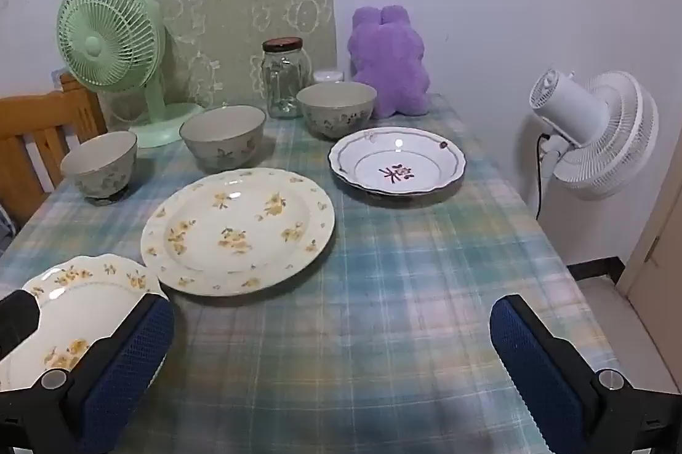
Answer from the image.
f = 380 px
Using pixel coordinates with the origin at the top-left corner, does the jar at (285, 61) have a larger x value than the white fan at (606, 122)?
1. no
2. yes
1
To crop away whatever lies beyond the green fan at (111, 27), on the side opposite the purple plush, which edge of the image would you trim, right or left?
1. right
2. left
2
From the camera's viewpoint, would 'go right of the purple plush' be a good hint for finding the white fan at (606, 122)?
1. yes
2. no
1
Suppose someone at the camera is told the jar is rightward of the green fan at (111, 27). Were they told the truth?
1. yes
2. no
1
